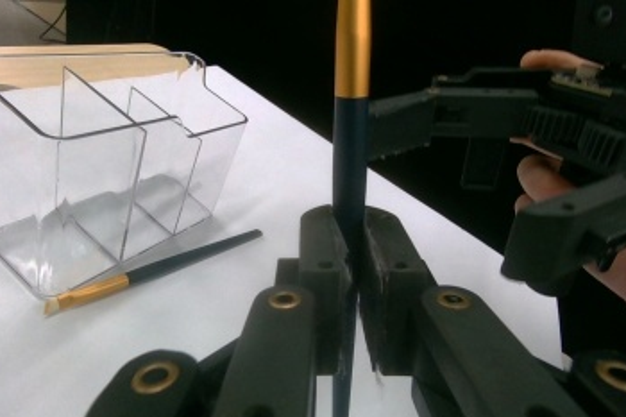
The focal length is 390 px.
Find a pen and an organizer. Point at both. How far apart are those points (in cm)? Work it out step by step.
Pen: pixel (95, 290), depth ≈ 20.2 cm
Organizer: pixel (104, 133), depth ≈ 15.4 cm
Offset across the image ≈ 7.9 cm
Depth offset = 20.2 − 15.4 = 4.8 cm
Distance = √(offset across the image² + depth offset²) = √(7.9² + 4.8²) = 9.2 cm
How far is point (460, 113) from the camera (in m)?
0.169
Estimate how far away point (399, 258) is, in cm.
6.9
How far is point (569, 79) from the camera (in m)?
0.161
